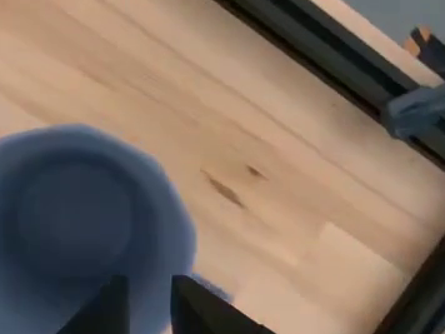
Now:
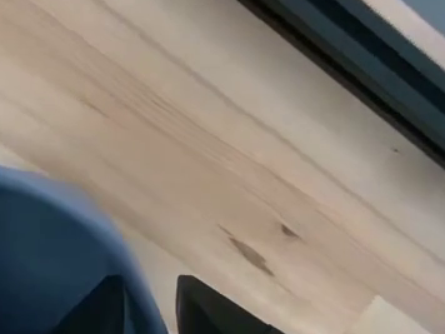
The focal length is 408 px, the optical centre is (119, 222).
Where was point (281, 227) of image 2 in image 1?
[248, 168]
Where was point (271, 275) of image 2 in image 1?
[243, 208]
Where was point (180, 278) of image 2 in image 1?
on the gripper
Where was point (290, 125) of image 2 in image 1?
[251, 89]
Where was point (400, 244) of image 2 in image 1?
[342, 179]
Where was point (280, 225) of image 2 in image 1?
[247, 167]
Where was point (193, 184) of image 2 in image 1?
[179, 138]
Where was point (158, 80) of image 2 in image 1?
[148, 58]
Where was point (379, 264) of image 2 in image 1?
[327, 195]
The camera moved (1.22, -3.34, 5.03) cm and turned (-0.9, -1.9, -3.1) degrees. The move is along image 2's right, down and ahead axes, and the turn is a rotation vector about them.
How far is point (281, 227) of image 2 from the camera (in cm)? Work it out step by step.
Match in image 1: (248, 168)
Lens distortion: small
Corrected for the turn = (248, 168) rotated by (0.9, 1.9, 3.1) degrees = (266, 168)
Parallax in y = 168 - 227 = -59 px
Pixels from centre = 168 - 222 = -54 px
Depth = (focal length × move down - pixels from centre × move ahead) / parallax = (408 × (-3.34) - (-54) × 5.03) / (-59) = (-1362.72 - (-271.62)) / (-59) = -1091.1 / (-59) = 18.5 cm
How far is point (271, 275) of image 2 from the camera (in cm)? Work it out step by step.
Match in image 1: (243, 208)
Lens distortion: small
Corrected for the turn = (243, 208) rotated by (0.9, 1.9, 3.1) degrees = (259, 209)
Parallax in y = 209 - 275 = -66 px
Pixels from centre = 209 - 222 = -13 px
Depth = (focal length × move down - pixels from centre × move ahead) / parallax = (408 × (-3.34) - (-13) × 5.03) / (-66) = (-1362.72 - (-65.39)) / (-66) = -1297.33 / (-66) = 19.7 cm
